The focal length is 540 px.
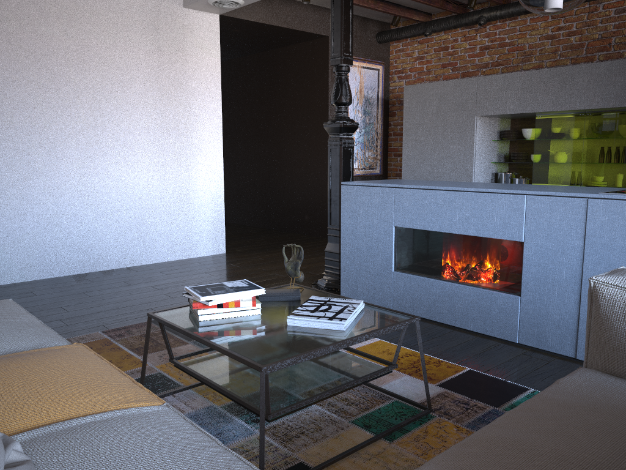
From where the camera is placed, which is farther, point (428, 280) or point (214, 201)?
point (214, 201)

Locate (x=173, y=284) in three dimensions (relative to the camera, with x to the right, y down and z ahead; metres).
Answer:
(-1.12, 0.37, 4.36)

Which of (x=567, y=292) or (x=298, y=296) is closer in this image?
(x=298, y=296)

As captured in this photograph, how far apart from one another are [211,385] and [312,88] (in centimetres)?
534

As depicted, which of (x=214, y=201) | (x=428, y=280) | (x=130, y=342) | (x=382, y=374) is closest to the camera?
(x=382, y=374)

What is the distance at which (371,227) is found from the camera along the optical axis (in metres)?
3.66

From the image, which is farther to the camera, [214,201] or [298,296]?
[214,201]

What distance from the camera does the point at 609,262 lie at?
8.38 feet

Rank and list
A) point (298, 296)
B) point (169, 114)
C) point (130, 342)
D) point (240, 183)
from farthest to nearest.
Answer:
point (240, 183)
point (169, 114)
point (130, 342)
point (298, 296)

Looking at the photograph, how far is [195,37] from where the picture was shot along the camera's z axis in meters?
5.26

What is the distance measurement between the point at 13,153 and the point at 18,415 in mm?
3628

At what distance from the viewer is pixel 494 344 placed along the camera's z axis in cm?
297

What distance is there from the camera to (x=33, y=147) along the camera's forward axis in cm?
441

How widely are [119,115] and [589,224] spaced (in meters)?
3.94

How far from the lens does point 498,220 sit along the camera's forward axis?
9.70 ft

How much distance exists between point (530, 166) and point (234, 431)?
492 cm

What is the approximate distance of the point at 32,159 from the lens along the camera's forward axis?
4.42 meters

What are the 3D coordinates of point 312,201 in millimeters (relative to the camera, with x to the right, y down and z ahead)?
(-4, -478, 6914)

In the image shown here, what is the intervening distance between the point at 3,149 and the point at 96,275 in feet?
4.09

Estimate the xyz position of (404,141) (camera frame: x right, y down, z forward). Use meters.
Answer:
(1.05, -1.11, 6.24)

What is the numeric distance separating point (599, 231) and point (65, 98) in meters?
4.11

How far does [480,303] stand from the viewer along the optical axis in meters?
3.09

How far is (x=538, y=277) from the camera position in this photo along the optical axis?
9.26ft
